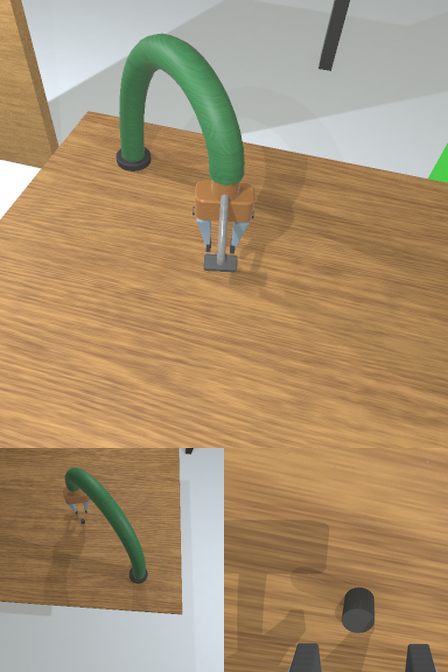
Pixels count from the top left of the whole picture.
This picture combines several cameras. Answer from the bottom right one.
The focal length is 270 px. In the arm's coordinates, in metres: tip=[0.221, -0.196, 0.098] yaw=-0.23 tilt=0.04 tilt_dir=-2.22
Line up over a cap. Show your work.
Cap: pixel (358, 610)
Going straight down, the gripper lands at: (366, 574)
Offset right in the image ≈ -0.004 m
Offset up in the image ≈ -0.012 m
Image right, in the arm's axes = (cos(yaw), sin(yaw)) = (cos(-0.23), sin(-0.23)) = (0.974, -0.228)
Image up, in the arm's axes = (-sin(yaw), cos(yaw)) = (0.228, 0.974)
Move = offset right * image right + offset up * image up = -0.004 * (0.974, -0.228) + (-0.012) * (0.228, 0.974) = (-0.007, -0.011) m
Target = tip + move = (0.221, -0.196) + (-0.007, -0.011) = (0.214, -0.207) m
Length of the move = sqrt((-0.007)^2 + (-0.011)^2) = 0.013 m
Lined up before moving (within 0.02 m)? 0.013 < 0.02, so yes
